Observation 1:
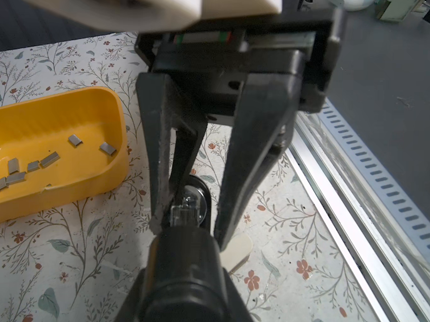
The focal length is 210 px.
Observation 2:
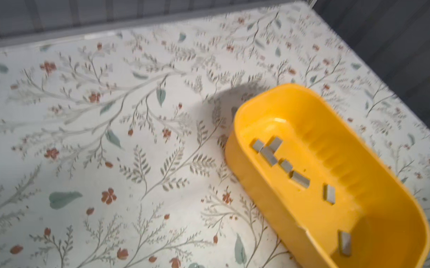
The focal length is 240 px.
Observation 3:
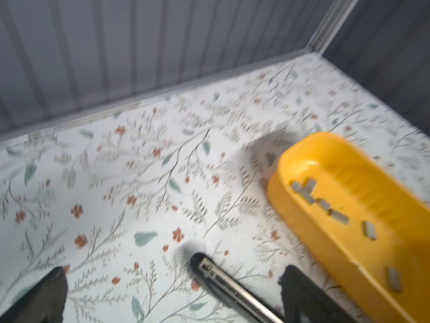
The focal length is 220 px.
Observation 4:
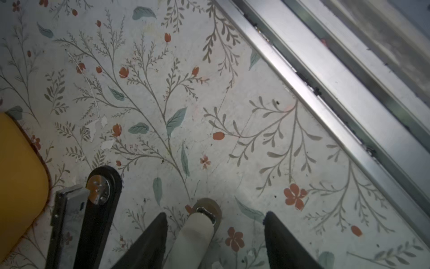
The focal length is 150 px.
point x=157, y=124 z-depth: 152 mm
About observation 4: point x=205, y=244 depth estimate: 103 mm
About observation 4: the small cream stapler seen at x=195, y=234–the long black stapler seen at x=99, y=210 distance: 116 mm
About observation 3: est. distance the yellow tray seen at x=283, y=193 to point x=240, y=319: 157 mm
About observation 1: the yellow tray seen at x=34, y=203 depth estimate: 236 mm
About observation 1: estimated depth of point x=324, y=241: 296 mm
